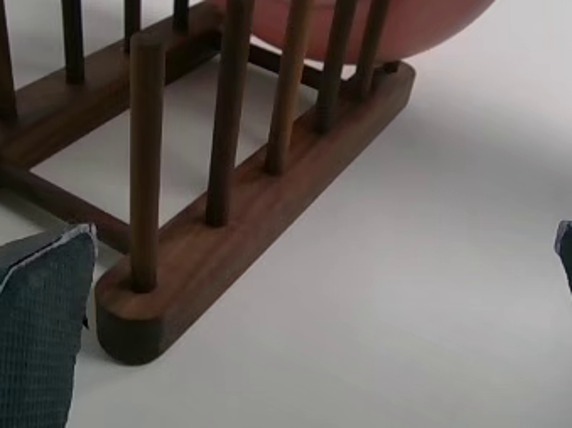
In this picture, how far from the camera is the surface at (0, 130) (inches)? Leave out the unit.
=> 9.4
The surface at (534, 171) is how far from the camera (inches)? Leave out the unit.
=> 11.8
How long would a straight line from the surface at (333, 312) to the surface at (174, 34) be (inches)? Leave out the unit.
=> 6.7
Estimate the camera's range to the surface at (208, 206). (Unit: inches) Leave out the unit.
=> 8.2
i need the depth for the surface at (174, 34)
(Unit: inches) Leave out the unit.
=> 12.5
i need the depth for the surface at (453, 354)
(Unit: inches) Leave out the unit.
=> 8.2
